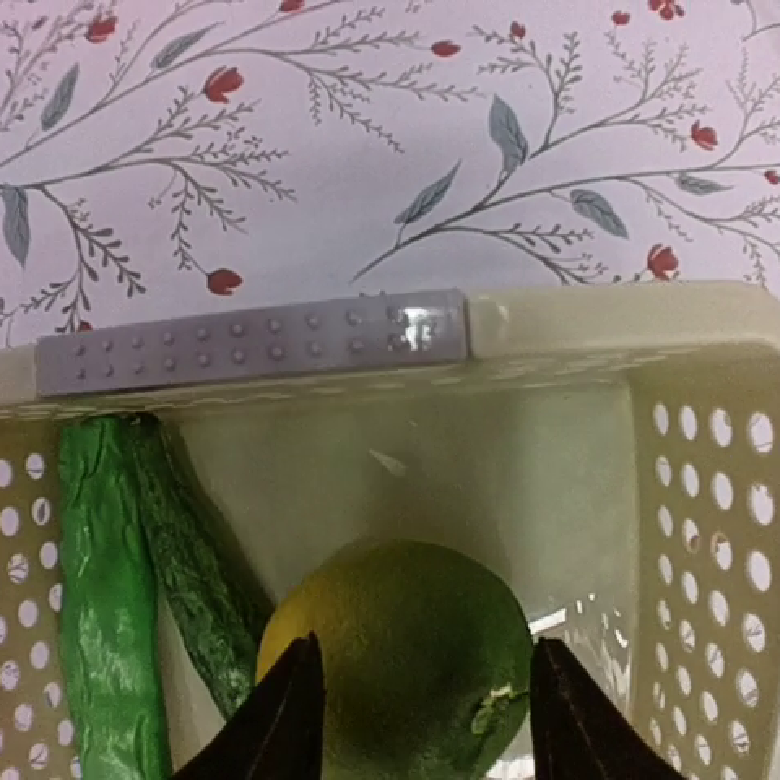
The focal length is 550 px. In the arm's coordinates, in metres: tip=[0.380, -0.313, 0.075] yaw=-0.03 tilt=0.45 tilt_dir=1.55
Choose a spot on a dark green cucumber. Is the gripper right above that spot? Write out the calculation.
Dark green cucumber: at (220, 610)
Spot straight below the gripper: (427, 656)
Error right in the picture ~ -0.060 m
Error up in the picture ~ -0.014 m, after correcting for the viewing angle (in raw pixels, the point is above the landing spot)
Picture right, in the arm's axes = (cos(yaw), sin(yaw)) = (cos(-0.03), sin(-0.03)) = (1.000, -0.030)
Picture up, in the arm's axes = (-sin(yaw), cos(yaw)) = (0.030, 1.000)
Move = error right * picture right + error up * picture up = -0.060 * (1.000, -0.030) + (-0.014) * (0.030, 1.000) = (-0.060, -0.012) m
Target = tip + move = (0.380, -0.313) + (-0.060, -0.012) = (0.320, -0.325) m
Distance to move = sqrt((-0.060)**2 + (-0.012)**2) = 0.061 m
Lined up (within 0.02 m)? 0.061 >= 0.02, so no
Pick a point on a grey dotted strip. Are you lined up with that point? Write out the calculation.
Grey dotted strip: at (410, 329)
Spot straight below the gripper: (427, 656)
Error right in the picture ~ -0.002 m
Error up in the picture ~ 0.060 m
Picture right, in the arm's axes = (cos(yaw), sin(yaw)) = (cos(-0.03), sin(-0.03)) = (1.000, -0.030)
Picture up, in the arm's axes = (-sin(yaw), cos(yaw)) = (0.030, 1.000)
Move = error right * picture right + error up * picture up = -0.002 * (1.000, -0.030) + 0.060 * (0.030, 1.000) = (0.000, 0.060) m
Target = tip + move = (0.380, -0.313) + (0.000, 0.060) = (0.380, -0.253) m
Distance to move = sqrt(0.000**2 + 0.060**2) = 0.060 m
Lined up (within 0.02 m)? 0.060 >= 0.02, so no
